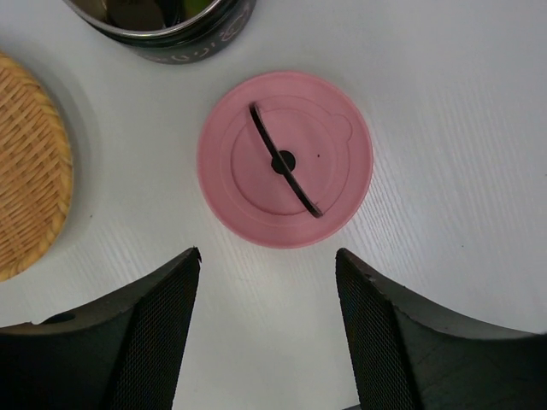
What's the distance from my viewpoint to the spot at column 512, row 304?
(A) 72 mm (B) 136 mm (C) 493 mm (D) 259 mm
D
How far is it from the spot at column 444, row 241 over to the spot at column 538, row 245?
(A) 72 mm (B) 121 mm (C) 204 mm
A
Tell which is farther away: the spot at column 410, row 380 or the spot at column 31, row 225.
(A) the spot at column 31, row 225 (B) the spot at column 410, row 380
A
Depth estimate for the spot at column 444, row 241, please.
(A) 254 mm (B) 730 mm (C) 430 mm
A
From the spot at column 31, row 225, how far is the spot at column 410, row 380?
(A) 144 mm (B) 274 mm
B
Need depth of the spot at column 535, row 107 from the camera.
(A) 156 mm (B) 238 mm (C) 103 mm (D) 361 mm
B
